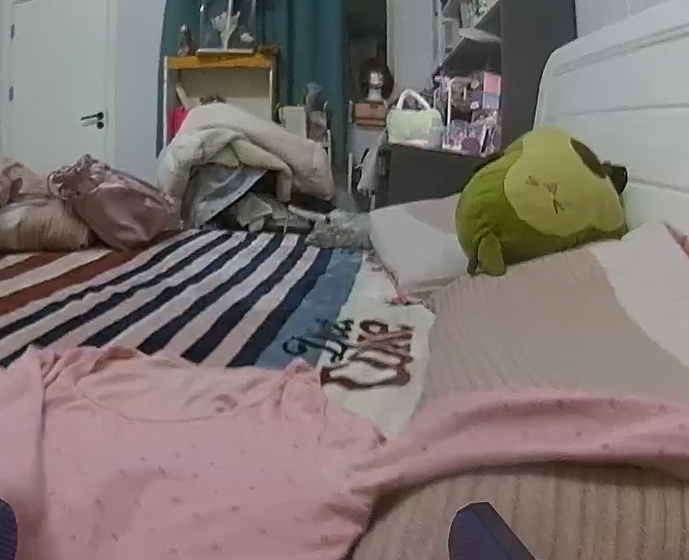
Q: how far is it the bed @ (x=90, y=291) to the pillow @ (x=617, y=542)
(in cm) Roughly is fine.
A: Approximately 85 cm.
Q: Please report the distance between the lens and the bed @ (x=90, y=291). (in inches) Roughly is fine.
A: Roughly 32 in from the viewpoint.
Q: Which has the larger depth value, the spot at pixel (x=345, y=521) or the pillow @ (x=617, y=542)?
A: That's the spot at pixel (x=345, y=521).
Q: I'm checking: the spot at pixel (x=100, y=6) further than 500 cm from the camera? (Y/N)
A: N
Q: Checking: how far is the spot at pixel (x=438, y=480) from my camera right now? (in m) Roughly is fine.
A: Its depth is about 0.27 m.
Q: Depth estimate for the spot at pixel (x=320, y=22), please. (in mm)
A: Approximately 2895 mm.
